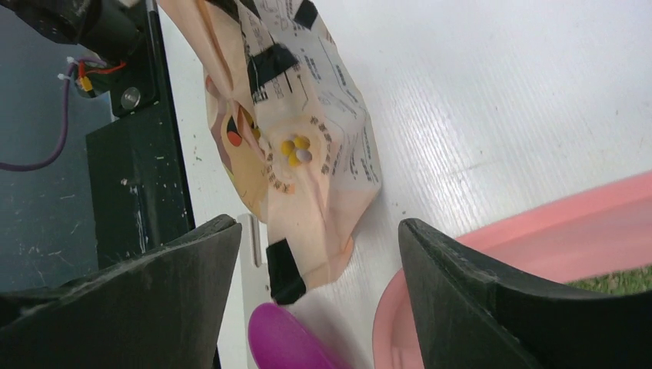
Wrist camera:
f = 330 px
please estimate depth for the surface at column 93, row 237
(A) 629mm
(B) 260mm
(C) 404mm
C
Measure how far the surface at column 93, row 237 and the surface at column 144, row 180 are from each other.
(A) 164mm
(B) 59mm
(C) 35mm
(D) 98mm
D
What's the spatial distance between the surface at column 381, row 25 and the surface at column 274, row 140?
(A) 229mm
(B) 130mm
A
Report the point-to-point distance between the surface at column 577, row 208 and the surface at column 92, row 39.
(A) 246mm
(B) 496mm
B
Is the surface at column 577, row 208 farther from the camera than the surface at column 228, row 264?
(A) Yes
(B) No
A
